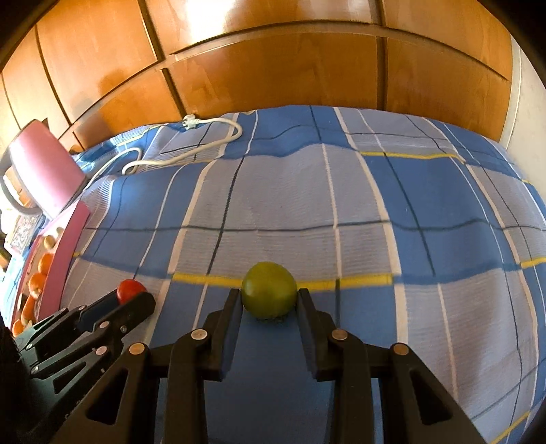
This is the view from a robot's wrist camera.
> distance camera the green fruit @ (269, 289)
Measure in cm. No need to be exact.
Looks like 11 cm.
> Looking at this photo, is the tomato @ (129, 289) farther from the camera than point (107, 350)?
yes
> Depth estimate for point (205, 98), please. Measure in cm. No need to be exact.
Close to 32 cm.
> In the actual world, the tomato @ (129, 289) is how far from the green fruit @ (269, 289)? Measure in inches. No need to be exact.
About 4 in.
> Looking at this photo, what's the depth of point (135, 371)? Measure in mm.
50 mm from the camera.
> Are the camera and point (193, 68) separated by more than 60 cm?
no
